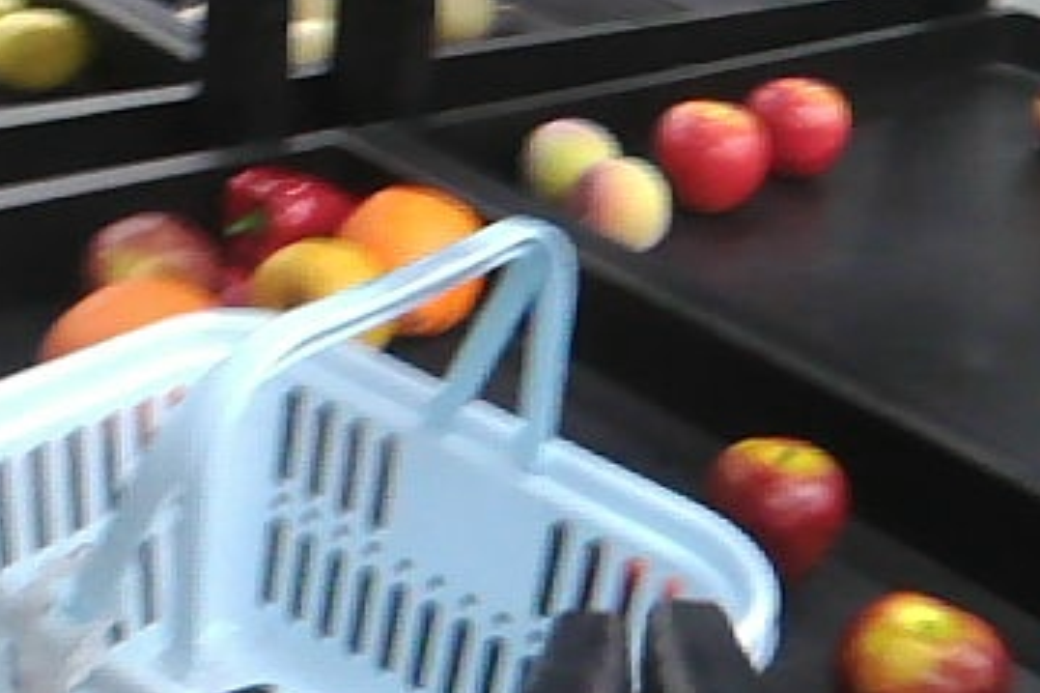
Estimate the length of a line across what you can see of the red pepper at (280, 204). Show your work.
Physical size ≈ 7.7 cm
Opposite edges: (225, 227), (332, 183)
Size in pixels = sqrt((332 - 225)^2 + (227 - 183)^2) = 116 px
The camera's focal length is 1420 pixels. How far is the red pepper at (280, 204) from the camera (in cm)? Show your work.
Distance = focal length * physical size / size in pixels = 1420 * 7.7 / 116 = 94.3 cm
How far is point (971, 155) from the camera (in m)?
1.510
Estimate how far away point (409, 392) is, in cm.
57.1
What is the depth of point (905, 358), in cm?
103.9
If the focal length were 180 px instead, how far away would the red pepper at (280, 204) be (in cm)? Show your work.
Distance = focal length * physical size / size in pixels = 180 * 7.7 / 116 = 11.9 cm
